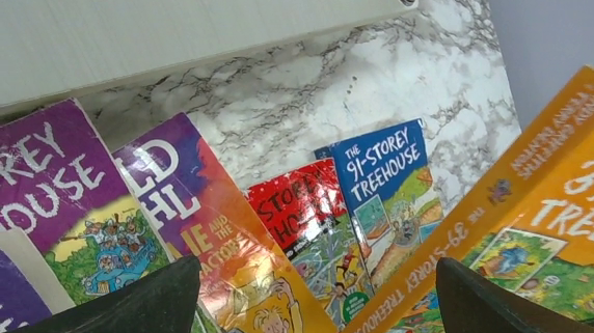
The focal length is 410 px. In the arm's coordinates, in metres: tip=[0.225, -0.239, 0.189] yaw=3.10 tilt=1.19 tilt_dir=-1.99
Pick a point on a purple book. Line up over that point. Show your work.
Purple book: at (22, 305)
Where the gripper would land: (155, 274)
Offset right in the picture ≈ -0.078 m
Offset up in the picture ≈ -0.016 m
Picture right, in the arm's axes = (cos(yaw), sin(yaw)) = (cos(3.10), sin(3.10)) = (-0.999, 0.042)
Picture up, in the arm's axes = (-sin(yaw), cos(yaw)) = (-0.042, -0.999)
Move = offset right × picture right + offset up × picture up = -0.078 × (-0.999, 0.042) + (-0.016) × (-0.042, -0.999) = (0.079, 0.013) m
Target = tip + move = (0.225, -0.239) + (0.079, 0.013) = (0.304, -0.226) m
Length of the move = √(0.079² + 0.013²) = 0.080 m
Lined up before moving (within 0.02 m)? 0.080 ≥ 0.02, so no
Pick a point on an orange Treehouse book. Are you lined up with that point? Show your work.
Orange Treehouse book: at (559, 224)
Where the gripper would land: (155, 274)
Offset right in the picture ≈ 0.092 m
Offset up in the picture ≈ 0.018 m
Picture right, in the arm's axes = (cos(yaw), sin(yaw)) = (cos(3.10), sin(3.10)) = (-0.999, 0.042)
Picture up, in the arm's axes = (-sin(yaw), cos(yaw)) = (-0.042, -0.999)
Move = offset right × picture right + offset up × picture up = 0.092 × (-0.999, 0.042) + 0.018 × (-0.042, -0.999) = (-0.093, -0.014) m
Target = tip + move = (0.225, -0.239) + (-0.093, -0.014) = (0.132, -0.253) m
Length of the move = √((-0.093)² + (-0.014)²) = 0.094 m
Lined up (within 0.02 m)? 0.094 ≥ 0.02, so no
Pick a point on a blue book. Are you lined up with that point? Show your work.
Blue book: at (393, 203)
Where the gripper would land: (155, 274)
Offset right in the picture ≈ 0.219 m
Offset up in the picture ≈ 0.073 m
Picture right, in the arm's axes = (cos(yaw), sin(yaw)) = (cos(3.10), sin(3.10)) = (-0.999, 0.042)
Picture up, in the arm's axes = (-sin(yaw), cos(yaw)) = (-0.042, -0.999)
Move = offset right × picture right + offset up × picture up = 0.219 × (-0.999, 0.042) + 0.073 × (-0.042, -0.999) = (-0.222, -0.064) m
Target = tip + move = (0.225, -0.239) + (-0.222, -0.064) = (0.003, -0.303) m
Length of the move = √((-0.222)² + (-0.064)²) = 0.231 m
Lined up (within 0.02 m)? 0.231 ≥ 0.02, so no
